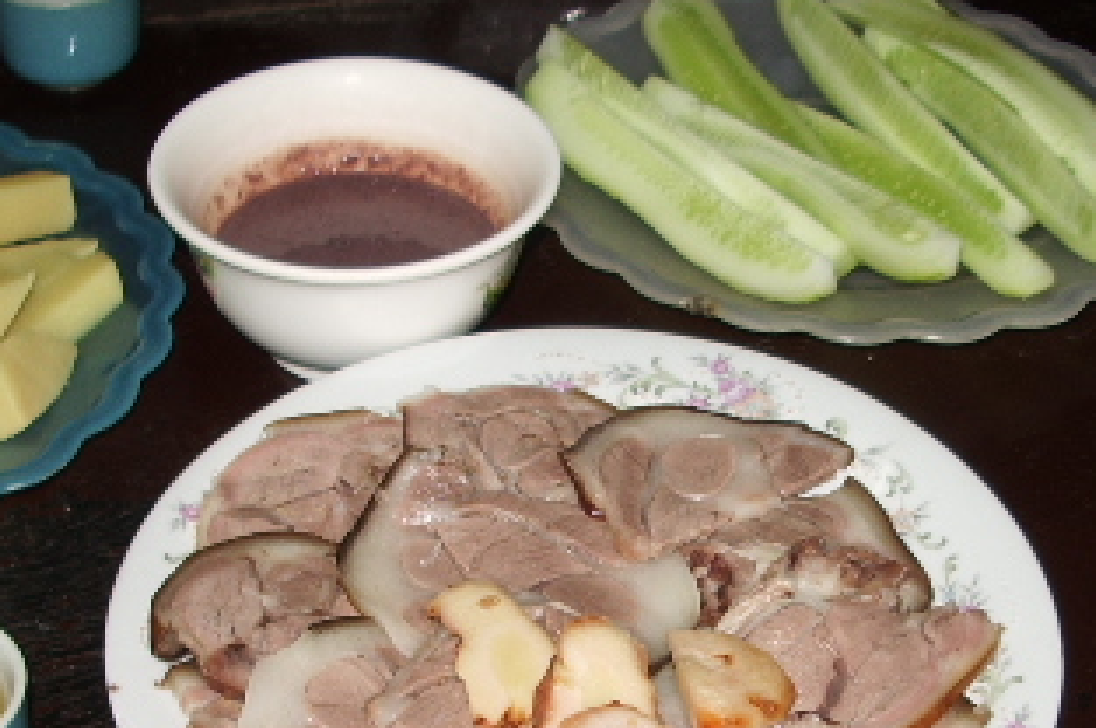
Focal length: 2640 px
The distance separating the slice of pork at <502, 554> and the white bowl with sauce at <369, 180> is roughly 173 mm.
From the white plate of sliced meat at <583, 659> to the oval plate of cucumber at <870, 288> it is 221 mm.
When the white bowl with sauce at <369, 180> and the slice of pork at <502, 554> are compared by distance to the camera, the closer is the slice of pork.
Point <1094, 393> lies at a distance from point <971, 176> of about 85 mm.
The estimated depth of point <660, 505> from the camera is 708 mm.
